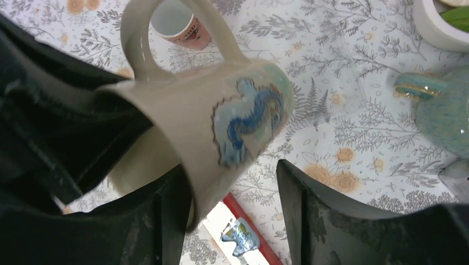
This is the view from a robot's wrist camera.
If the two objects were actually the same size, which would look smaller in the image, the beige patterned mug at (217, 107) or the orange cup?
the orange cup
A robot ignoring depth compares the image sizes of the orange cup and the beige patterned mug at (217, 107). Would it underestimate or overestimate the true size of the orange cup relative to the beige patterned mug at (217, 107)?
underestimate
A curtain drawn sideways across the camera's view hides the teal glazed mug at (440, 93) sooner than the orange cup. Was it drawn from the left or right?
right
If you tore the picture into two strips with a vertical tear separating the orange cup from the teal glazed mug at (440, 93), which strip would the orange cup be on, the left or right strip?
left
